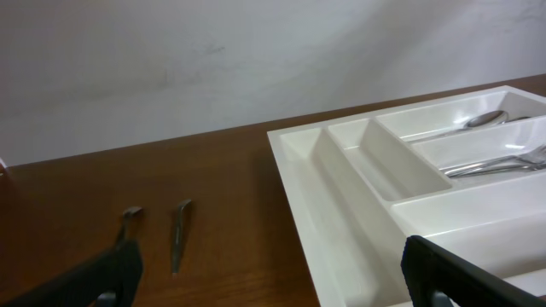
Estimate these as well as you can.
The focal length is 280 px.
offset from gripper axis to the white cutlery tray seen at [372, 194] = 0.105 m right and 0.097 m down
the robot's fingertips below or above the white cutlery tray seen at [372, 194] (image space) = below
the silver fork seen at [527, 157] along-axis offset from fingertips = 0.267 m
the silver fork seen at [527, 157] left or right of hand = right
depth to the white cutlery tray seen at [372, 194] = 0.295 m
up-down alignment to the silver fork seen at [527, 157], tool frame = 0.097 m down
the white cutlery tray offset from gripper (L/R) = 0.105 m right
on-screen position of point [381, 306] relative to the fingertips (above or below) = below
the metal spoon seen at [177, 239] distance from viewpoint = 0.338 m
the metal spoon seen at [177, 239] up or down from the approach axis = down
